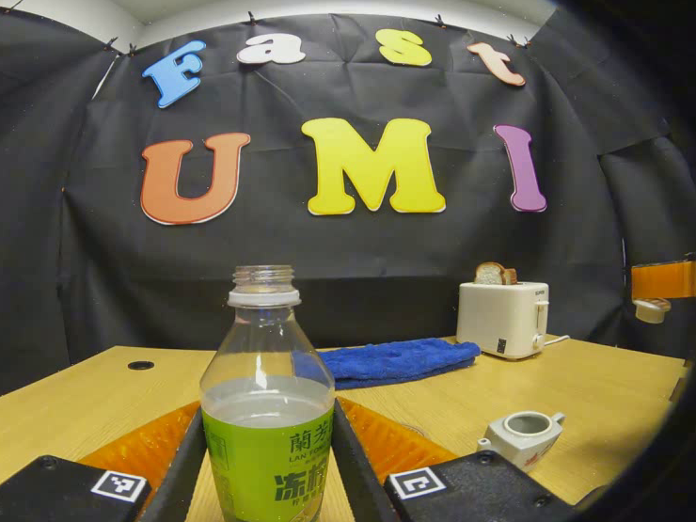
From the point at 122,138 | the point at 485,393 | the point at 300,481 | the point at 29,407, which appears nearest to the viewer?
the point at 300,481

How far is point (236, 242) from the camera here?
61.2 centimetres

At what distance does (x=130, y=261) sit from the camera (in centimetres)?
55.9

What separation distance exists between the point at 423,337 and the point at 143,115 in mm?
1023

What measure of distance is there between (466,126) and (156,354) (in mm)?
1009

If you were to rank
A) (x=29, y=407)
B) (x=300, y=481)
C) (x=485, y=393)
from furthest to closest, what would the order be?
(x=485, y=393) → (x=29, y=407) → (x=300, y=481)

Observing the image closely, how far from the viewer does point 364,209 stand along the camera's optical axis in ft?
2.176

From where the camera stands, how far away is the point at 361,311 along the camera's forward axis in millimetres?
645

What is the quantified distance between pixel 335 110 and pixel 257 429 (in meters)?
0.788

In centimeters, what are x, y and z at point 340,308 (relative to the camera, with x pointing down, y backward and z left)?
(11.3, -63.6, 1.5)

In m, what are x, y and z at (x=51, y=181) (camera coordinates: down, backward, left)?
(-0.269, -0.473, 0.748)

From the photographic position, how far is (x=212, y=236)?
60.5cm

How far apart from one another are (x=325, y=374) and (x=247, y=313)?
43mm

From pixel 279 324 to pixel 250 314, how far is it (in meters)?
0.012

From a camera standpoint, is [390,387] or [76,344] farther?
[76,344]

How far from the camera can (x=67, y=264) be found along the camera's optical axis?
1.654ft

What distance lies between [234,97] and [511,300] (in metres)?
0.857

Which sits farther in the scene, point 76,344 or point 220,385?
point 76,344

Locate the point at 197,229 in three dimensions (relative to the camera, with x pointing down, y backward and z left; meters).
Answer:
(-0.083, -0.602, 0.327)

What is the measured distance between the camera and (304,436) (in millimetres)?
95

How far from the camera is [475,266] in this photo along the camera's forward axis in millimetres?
687

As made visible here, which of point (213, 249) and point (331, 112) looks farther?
point (331, 112)

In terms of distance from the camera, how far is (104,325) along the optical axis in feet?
1.751
